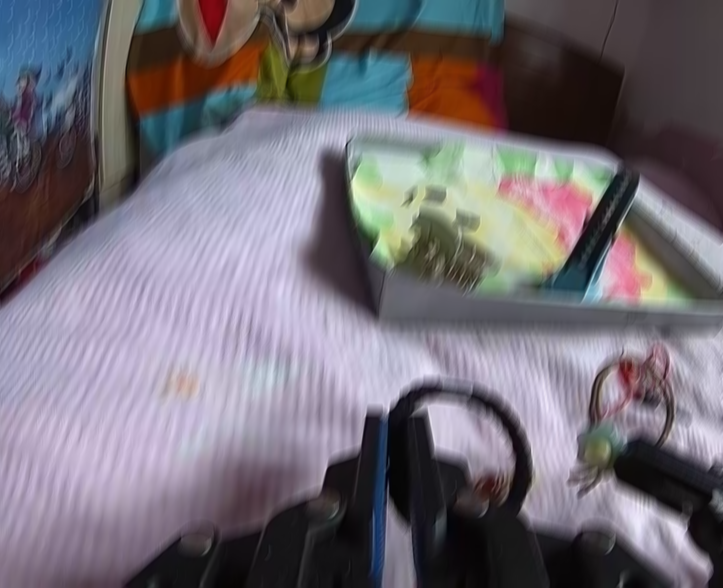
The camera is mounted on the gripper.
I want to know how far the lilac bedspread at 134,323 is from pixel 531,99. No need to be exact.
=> The distance is about 1775 mm.
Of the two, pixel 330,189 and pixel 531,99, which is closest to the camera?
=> Should be pixel 330,189.
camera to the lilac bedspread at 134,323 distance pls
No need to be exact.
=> Close to 151 mm.
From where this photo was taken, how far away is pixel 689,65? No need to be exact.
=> Looks like 1027 mm.
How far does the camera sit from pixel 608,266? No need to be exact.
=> The depth is 331 mm.
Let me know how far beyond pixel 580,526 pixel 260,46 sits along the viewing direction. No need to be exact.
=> Around 924 mm deeper.
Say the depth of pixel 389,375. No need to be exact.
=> Estimated at 190 mm.
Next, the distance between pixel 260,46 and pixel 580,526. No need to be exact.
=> Just about 1351 mm.
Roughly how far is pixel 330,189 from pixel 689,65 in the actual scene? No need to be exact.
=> It comes to 1708 mm.
